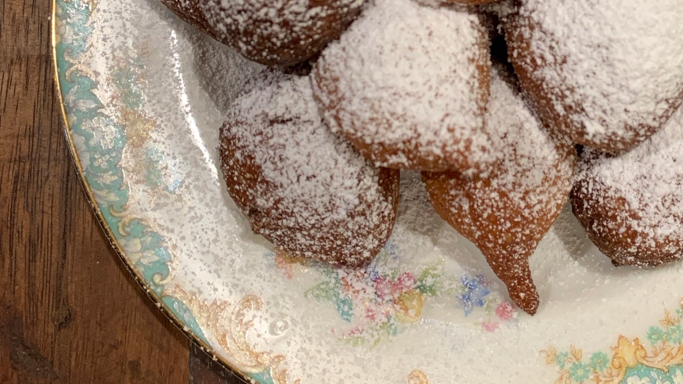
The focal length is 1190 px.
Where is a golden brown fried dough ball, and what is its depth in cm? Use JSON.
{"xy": [509, 190], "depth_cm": 29.3}
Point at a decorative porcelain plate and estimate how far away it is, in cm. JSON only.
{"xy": [430, 276], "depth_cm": 32.8}
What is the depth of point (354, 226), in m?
0.302
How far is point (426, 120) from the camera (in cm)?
27.4
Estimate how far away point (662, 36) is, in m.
0.279
